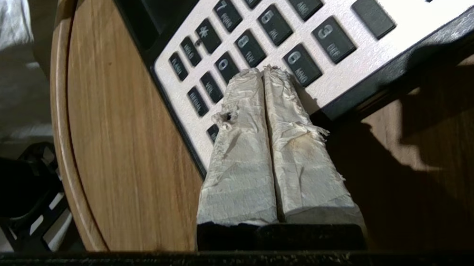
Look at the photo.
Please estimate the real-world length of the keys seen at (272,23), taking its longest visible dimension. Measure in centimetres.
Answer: Around 1.6 centimetres
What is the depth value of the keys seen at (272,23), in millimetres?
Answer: Around 132 millimetres
